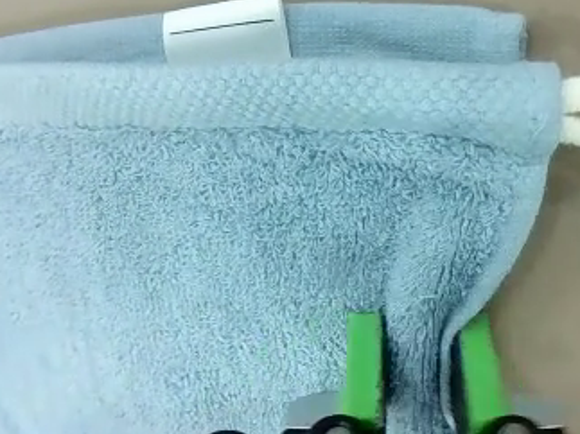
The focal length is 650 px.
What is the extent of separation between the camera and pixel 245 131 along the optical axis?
0.14 meters

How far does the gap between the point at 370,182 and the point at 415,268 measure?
0.02 m

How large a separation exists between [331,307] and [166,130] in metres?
0.05

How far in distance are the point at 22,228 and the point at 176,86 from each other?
64 millimetres

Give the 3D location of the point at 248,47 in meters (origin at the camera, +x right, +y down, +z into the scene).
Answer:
(-0.010, -0.037, 0.140)

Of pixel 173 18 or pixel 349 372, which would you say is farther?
pixel 173 18

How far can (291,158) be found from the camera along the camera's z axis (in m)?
0.14

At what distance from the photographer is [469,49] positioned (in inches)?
5.08

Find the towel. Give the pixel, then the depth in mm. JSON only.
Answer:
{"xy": [155, 194], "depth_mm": 151}

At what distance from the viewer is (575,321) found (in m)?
0.14

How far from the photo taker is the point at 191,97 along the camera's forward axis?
0.14 m

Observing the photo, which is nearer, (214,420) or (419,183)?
(419,183)

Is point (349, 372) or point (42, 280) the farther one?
point (42, 280)

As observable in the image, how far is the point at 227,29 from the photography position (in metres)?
0.14

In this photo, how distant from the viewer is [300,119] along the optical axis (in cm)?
13.2

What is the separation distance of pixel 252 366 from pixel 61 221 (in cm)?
6.1

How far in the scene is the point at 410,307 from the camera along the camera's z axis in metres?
0.14

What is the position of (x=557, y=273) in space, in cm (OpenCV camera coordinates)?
(6.2, 1.4, 14.3)
